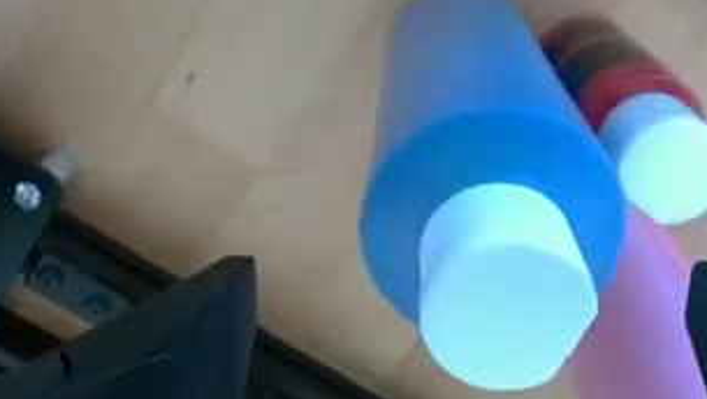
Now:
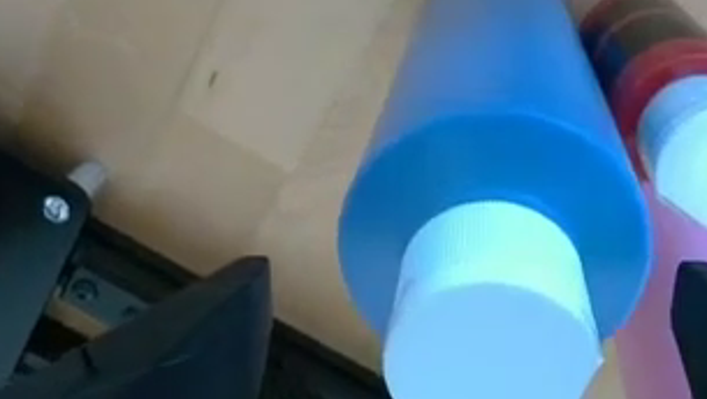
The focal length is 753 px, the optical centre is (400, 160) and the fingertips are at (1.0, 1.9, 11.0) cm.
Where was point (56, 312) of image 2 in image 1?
[14, 297]
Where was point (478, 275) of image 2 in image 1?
[505, 238]
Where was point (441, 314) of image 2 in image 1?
[471, 271]
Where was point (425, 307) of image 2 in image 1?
[457, 265]
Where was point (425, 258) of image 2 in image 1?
[451, 227]
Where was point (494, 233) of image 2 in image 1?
[512, 207]
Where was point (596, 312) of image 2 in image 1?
[593, 274]
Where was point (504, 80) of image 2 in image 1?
[497, 85]
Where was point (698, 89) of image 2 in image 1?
[652, 104]
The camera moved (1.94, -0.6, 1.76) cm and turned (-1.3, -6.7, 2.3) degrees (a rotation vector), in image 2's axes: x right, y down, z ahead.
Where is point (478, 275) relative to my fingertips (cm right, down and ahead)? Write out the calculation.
Same point in image 1: (505, 238)
Lens distortion: small
With the camera's turn undone = (505, 238) rotated by (1.3, 6.7, -2.3) degrees = (599, 216)
Parallax in x = 599 - 478 = 121 px
Pixels from centre = 599 - 400 = 199 px
Depth = (focal length * move right - pixels from centre * move ahead) / parallax = (753 * 1.94 - 199 * 1.76) / 121 = (1460.82 - 350.24) / 121 = 1110.58 / 121 = 9.2 cm
Right of the camera = (x - centre x) * depth / focal length = (478 - 400) * 9.2 / 753 = 1.0 cm
Down from the camera = (y - centre y) * depth / focal length = (275 - 160) * 9.2 / 753 = 1.4 cm
Offset = (right, down, depth) - fingertips = (1.0, 1.4, 9.2) - (1.0, 1.9, 11.0) = (0.0, -0.5, -1.8) cm
Would closing now pinch that exact spot? maybe
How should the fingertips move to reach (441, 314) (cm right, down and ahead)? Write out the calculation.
Same point in image 1: (471, 271)
Lens distortion: small
With the camera's turn undone = (471, 271) rotated by (1.3, 6.7, -2.3) degrees = (565, 251)
Parallax in x = 565 - 441 = 124 px
Pixels from centre = 565 - 400 = 165 px
Depth = (focal length * move right - pixels from centre * move ahead) / parallax = (753 * 1.94 - 165 * 1.76) / 124 = (1460.82 - 290.4) / 124 = 1170.42 / 124 = 9.4 cm
Right of the camera = (x - centre x) * depth / focal length = (441 - 400) * 9.4 / 753 = 0.5 cm
Down from the camera = (y - centre y) * depth / focal length = (314 - 160) * 9.4 / 753 = 1.9 cm
Offset = (right, down, depth) - fingertips = (0.5, 1.9, 9.4) - (1.0, 1.9, 11.0) = (-0.5, 0.0, -1.6) cm
Would closing now pinch that exact spot? yes
